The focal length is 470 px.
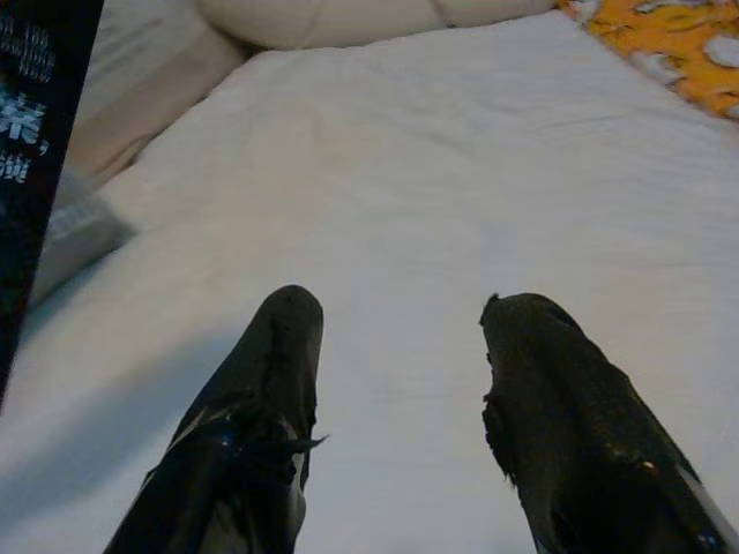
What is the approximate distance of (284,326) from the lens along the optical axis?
0.083 m

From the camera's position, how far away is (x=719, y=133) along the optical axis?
1.654 ft

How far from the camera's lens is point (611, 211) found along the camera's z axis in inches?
16.85

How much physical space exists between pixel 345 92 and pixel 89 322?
548 mm

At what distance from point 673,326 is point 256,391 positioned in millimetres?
343

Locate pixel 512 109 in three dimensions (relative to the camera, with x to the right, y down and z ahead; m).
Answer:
(0.190, -0.218, 0.621)

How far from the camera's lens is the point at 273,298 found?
96mm

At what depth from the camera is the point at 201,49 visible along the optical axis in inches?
35.83

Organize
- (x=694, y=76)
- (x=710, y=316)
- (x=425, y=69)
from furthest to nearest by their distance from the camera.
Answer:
(x=425, y=69) → (x=694, y=76) → (x=710, y=316)

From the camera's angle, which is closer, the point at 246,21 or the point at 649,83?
the point at 649,83

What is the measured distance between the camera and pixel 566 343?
74 mm

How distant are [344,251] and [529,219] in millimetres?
175

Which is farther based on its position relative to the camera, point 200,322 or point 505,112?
point 505,112

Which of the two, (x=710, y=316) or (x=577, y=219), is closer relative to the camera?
(x=710, y=316)

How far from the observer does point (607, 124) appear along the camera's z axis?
55.4 centimetres

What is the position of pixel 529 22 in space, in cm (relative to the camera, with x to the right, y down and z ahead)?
(30.8, -48.4, 89.6)

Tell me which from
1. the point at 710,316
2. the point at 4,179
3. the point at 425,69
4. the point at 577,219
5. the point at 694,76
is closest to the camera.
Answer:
the point at 4,179

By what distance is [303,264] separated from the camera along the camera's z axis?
42.7 centimetres

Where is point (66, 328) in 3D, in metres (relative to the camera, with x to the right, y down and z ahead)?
(-0.262, 0.048, 0.398)

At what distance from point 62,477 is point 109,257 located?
24.6 centimetres

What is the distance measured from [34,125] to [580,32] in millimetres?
876

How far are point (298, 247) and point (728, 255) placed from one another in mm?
361

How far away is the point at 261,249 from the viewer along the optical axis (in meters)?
0.454
